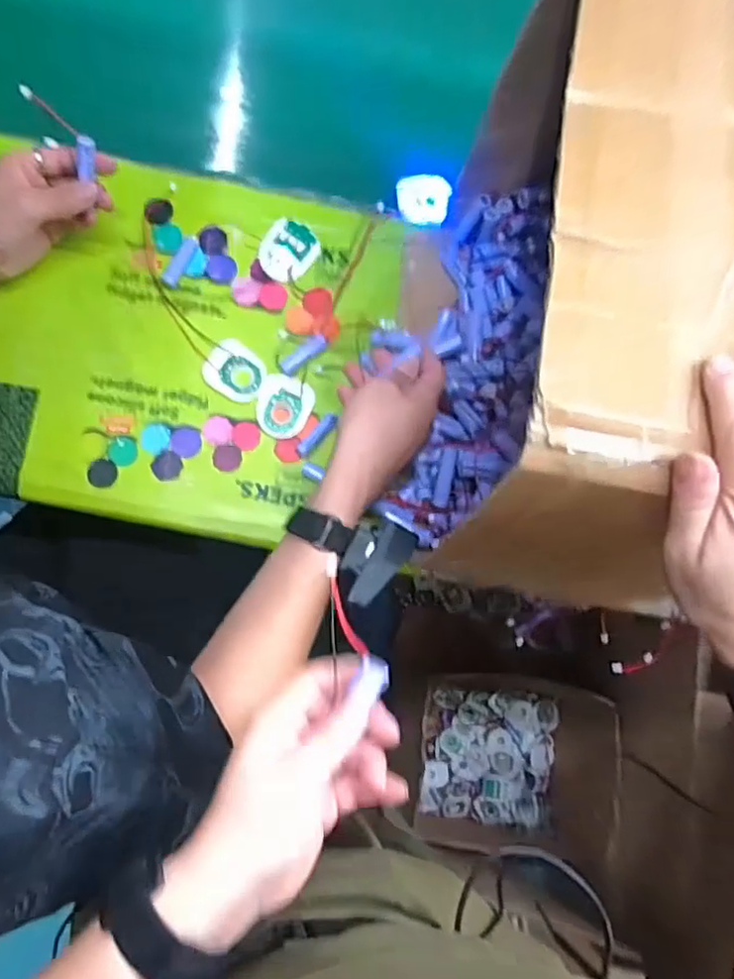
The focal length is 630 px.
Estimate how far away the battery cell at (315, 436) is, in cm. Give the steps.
Opposite edges: (336, 415), (299, 456)
Actual size ≈ 5.3 cm
Size in pixels = sqrt((336 - 299)^2 + (456 - 415)^2) = 55 px
Depth = focal length * actual size / size in pixels = 630 * 5.3 / 55 = 60.7 cm
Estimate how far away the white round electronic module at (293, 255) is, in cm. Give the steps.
Opposite edges: (307, 225), (268, 278)
Actual size ≈ 6.4 cm
Size in pixels = sqrt((307 - 268)^2 + (278 - 225)^2) = 66 px
Depth = focal length * actual size / size in pixels = 630 * 6.4 / 66 = 61.1 cm
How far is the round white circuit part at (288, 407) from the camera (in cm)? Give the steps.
Opposite edges: (280, 373), (280, 440)
Actual size ≈ 6.4 cm
Size in pixels = 440 - 373 = 67 px
Depth = focal length * actual size / size in pixels = 630 * 6.4 / 67 = 60.2 cm
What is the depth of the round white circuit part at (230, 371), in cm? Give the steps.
Opposite edges: (208, 355), (260, 388)
Actual size ≈ 5.9 cm
Size in pixels = sqrt((260 - 208)^2 + (388 - 355)^2) = 62 px
Depth = focal length * actual size / size in pixels = 630 * 5.9 / 62 = 60.0 cm
